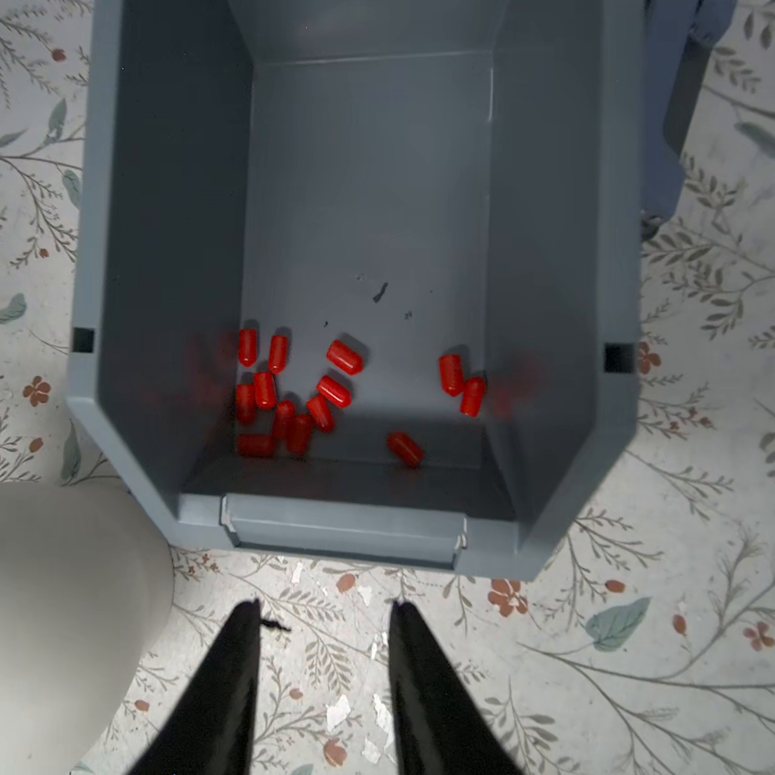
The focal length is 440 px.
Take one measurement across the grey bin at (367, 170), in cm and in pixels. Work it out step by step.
Real size ≈ 14.8 cm
Edge pixels: (76, 281), (638, 290)
Size in the image = √((638 - 76)² + (290 - 281)²) = 562 px
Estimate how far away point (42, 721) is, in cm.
14.1
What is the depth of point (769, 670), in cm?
19.7
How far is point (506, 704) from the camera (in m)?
0.211
